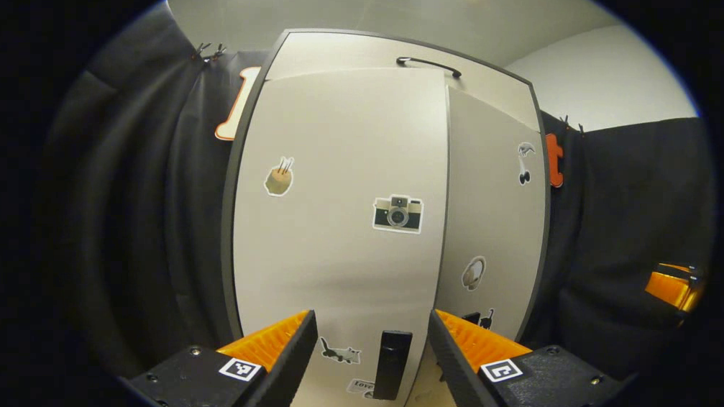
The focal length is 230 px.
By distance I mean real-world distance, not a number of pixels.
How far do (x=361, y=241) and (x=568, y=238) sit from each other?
0.940m

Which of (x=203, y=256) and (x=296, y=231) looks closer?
(x=296, y=231)

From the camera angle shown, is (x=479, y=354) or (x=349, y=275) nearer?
(x=479, y=354)

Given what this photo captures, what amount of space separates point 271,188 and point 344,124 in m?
0.113

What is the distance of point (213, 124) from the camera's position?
568mm

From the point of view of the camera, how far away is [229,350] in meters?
0.074

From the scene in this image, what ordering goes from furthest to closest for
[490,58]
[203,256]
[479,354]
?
1. [490,58]
2. [203,256]
3. [479,354]

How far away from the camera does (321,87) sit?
0.810ft

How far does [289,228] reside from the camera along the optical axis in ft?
0.764

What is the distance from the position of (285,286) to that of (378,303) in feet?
0.340

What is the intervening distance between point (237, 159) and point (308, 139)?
3.88 inches

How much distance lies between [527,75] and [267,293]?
254.3cm

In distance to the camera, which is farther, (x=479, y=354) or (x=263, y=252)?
(x=263, y=252)

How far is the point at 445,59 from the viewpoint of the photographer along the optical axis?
31.8 cm

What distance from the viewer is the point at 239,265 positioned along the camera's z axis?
238mm

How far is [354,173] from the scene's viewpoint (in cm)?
22.6

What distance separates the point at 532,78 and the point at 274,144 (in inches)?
96.48

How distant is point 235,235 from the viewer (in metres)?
0.243

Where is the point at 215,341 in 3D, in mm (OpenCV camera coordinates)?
(-512, 521, 524)

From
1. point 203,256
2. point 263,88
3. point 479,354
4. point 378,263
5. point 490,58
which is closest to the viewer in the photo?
point 479,354

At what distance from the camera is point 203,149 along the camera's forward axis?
1.839 feet

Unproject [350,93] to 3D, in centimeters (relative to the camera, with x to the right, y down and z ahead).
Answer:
(-1.5, -14.5, 23.8)

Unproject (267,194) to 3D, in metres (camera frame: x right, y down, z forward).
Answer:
(-0.105, -0.012, 0.241)
